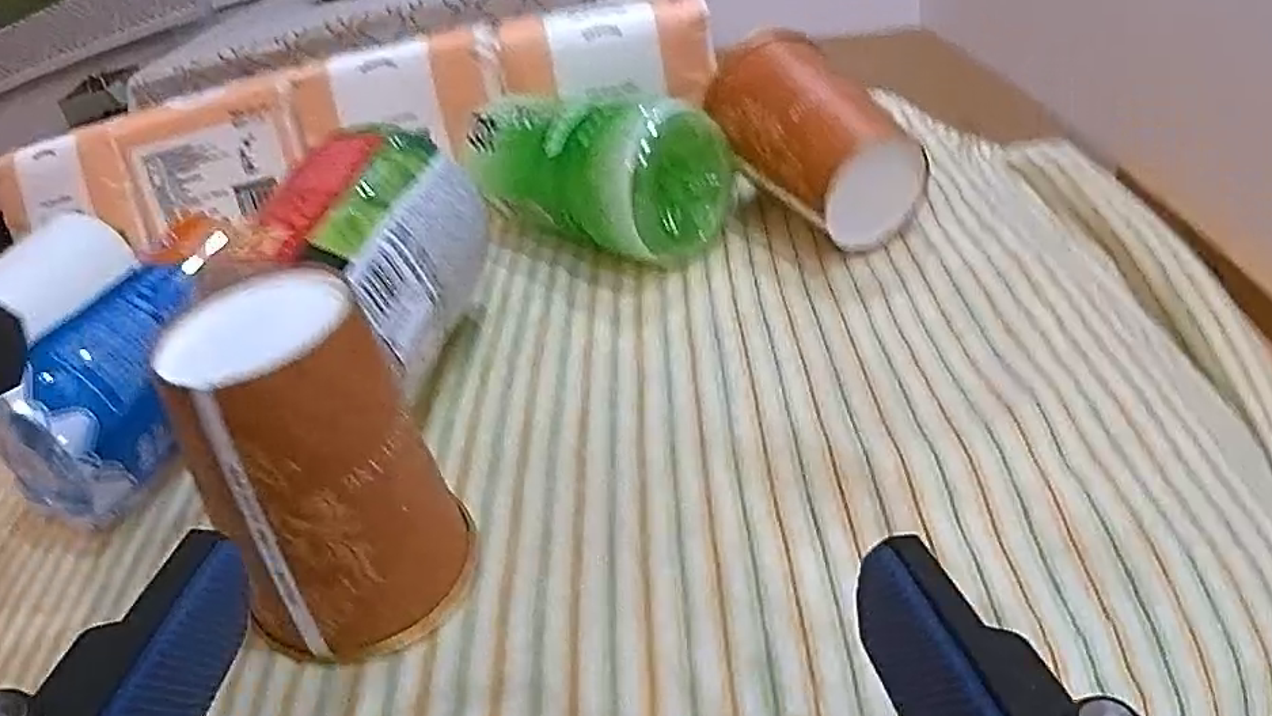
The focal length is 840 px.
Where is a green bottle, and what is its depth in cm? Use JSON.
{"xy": [616, 173], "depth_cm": 31.8}
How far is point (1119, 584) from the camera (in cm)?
16.2
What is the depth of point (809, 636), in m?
0.184
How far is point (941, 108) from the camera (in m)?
1.280
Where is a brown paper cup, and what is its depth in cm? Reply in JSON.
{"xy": [300, 443], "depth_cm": 17.8}
